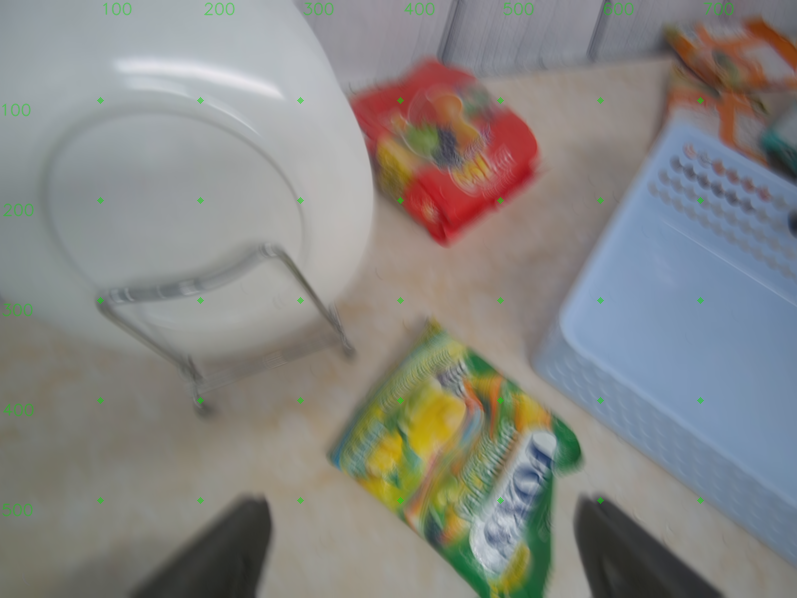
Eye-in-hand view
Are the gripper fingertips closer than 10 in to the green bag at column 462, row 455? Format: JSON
{"result": true}
